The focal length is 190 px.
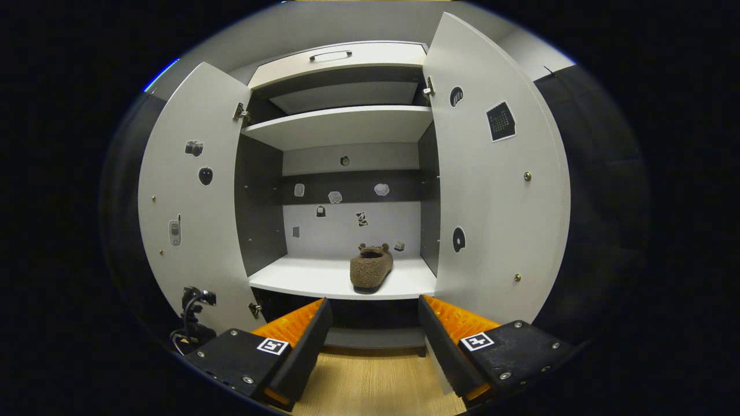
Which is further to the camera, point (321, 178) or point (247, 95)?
point (321, 178)

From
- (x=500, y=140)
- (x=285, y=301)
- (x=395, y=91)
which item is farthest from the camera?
(x=285, y=301)

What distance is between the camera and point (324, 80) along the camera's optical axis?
0.396 m

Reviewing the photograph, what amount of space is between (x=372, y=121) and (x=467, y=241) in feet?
1.274

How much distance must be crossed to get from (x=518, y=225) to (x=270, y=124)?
52.2 centimetres

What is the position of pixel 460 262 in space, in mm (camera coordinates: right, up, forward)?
(135, -85, 246)

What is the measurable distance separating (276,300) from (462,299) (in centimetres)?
57.3

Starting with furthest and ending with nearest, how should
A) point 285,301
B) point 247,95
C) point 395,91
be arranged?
point 285,301 > point 395,91 > point 247,95

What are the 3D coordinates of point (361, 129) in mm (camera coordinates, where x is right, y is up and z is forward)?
(-27, 270, 475)

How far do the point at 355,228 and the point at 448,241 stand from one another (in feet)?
1.298

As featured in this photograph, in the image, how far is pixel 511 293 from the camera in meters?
0.117

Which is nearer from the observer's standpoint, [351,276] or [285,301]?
[351,276]

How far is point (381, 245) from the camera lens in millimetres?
645

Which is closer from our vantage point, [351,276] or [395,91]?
[351,276]

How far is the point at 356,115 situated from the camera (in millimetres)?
386

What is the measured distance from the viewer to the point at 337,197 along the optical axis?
25.09 inches

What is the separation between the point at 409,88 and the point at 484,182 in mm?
501

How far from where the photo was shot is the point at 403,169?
0.620 metres

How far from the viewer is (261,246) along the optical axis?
48.4 centimetres

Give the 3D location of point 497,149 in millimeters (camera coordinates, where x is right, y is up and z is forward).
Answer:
(130, 73, 147)

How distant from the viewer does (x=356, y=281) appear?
1.219 ft

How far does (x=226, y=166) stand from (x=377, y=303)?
67.6cm

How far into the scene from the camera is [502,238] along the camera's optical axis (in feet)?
0.490
